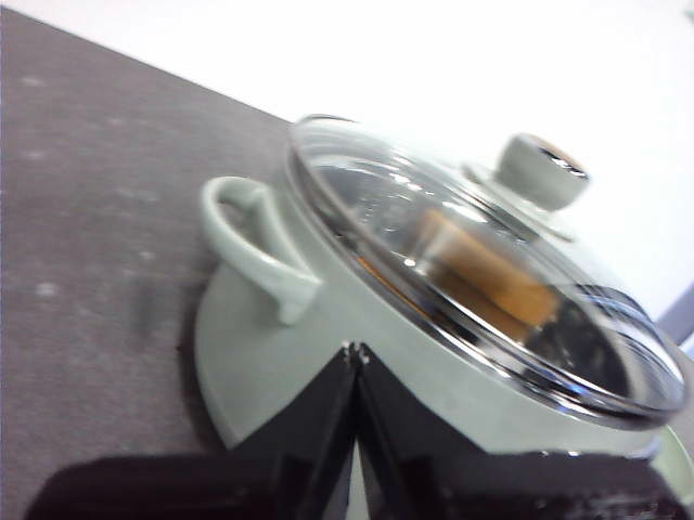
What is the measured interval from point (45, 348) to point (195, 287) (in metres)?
0.107

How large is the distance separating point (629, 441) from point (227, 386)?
171 millimetres

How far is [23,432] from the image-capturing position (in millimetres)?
211

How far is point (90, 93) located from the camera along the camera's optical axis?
502 mm

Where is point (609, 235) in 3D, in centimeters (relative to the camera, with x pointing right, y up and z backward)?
(49.9, 4.9, -96.8)

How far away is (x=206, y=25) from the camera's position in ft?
2.166

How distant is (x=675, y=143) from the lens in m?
0.886

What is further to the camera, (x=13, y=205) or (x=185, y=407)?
(x=13, y=205)

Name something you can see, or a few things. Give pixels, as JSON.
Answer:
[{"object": "steamer", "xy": [326, 359]}, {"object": "corn", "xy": [483, 272]}, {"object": "side handle", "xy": [255, 244]}]

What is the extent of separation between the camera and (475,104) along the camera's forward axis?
2.690 feet

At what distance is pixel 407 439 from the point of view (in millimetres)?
83

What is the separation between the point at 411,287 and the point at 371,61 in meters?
0.655

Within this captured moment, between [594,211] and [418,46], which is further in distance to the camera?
[594,211]

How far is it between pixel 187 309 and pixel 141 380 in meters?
0.068

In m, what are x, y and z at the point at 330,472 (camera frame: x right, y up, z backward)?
(-0.005, -0.039, -0.090)

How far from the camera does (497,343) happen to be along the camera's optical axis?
17.1 centimetres

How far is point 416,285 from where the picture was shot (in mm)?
176

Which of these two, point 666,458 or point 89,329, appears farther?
point 666,458
